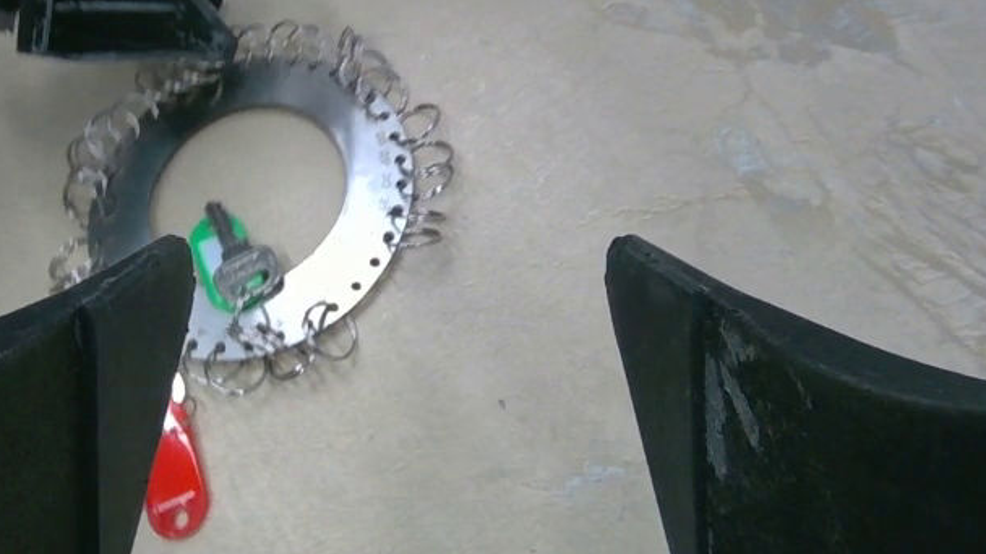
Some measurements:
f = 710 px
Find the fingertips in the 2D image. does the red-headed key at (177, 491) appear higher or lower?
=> lower
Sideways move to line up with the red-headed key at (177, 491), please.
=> left by 7.8 cm
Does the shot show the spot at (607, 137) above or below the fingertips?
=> above
